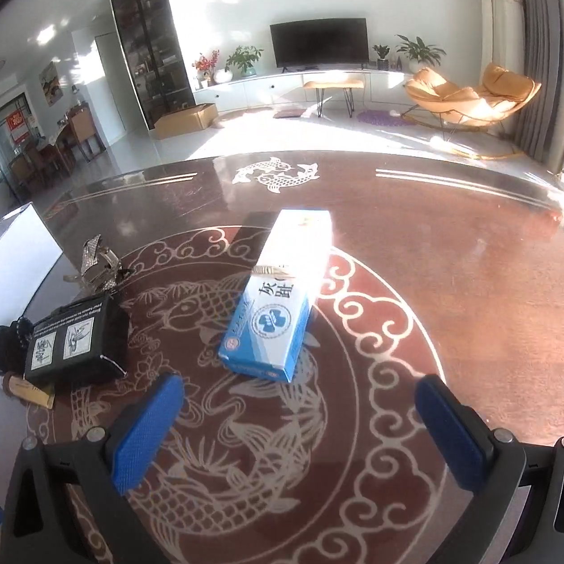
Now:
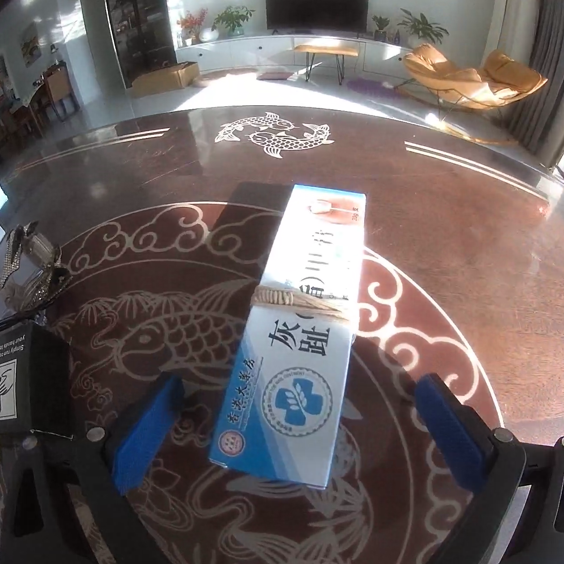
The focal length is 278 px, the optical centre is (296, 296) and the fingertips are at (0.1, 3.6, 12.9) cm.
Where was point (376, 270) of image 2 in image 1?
[337, 259]
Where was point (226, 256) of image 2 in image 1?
[240, 258]
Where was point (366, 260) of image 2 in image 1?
[331, 254]
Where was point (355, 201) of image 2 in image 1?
[319, 215]
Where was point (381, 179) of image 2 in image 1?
[349, 201]
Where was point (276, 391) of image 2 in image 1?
[259, 316]
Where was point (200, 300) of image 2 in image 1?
[223, 284]
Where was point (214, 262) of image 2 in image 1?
[232, 262]
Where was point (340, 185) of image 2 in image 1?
[317, 208]
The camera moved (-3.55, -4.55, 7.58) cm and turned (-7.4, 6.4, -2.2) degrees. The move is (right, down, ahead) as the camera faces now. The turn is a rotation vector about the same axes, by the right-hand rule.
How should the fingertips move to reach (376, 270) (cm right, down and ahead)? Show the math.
Same point in image 1: (337, 259)
Lens distortion: small
Corrected for the turn = (337, 259) rotated by (7.4, -6.4, 2.2) degrees = (308, 223)
Shift in x = 308 - 376 = -68 px
Pixels from centre = 308 - 296 = 12 px
Depth = (focal length · move right - pixels from centre · move ahead) / shift = (278 · (-3.55) - 12 · 7.58) / (-68) = (-986.9 - 90.96) / (-68) = -1077.86 / (-68) = 15.9 cm
Right of the camera = (x - centre x) · depth / focal length = (376 - 296) · 15.9 / 278 = 4.6 cm
Down from the camera = (y - centre y) · depth / focal length = (270 - 296) · 15.9 / 278 = -1.5 cm
From the fingertips = (right, down, depth) - fingertips = (4.6, -1.5, 15.9) - (0.1, 3.6, 12.9) = (4.5, -5.1, 3.0) cm
Between the fingers? no
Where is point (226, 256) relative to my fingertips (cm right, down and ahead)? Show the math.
Same point in image 1: (240, 258)
Lens distortion: small
Corrected for the turn = (240, 258) rotated by (7.4, -6.4, 2.2) degrees = (207, 216)
Shift in y = 216 - 256 = -40 px
Pixels from centre = 216 - 296 = -80 px
Depth = (focal length · move down - pixels from centre · move ahead) / shift = (278 · (-4.55) - (-80) · 7.58) / (-40) = (-1264.9 - (-606.4)) / (-40) = -658.5 / (-40) = 16.5 cm
Right of the camera = (x - centre x) · depth / focal length = (226 - 296) · 16.5 / 278 = -4.2 cm
Down from the camera = (y - centre y) · depth / focal length = (256 - 296) · 16.5 / 278 = -2.4 cm
From the fingertips = (right, down, depth) - fingertips = (-4.2, -2.4, 16.5) - (0.1, 3.6, 12.9) = (-4.3, -6.0, 3.6) cm
Between the fingers? no
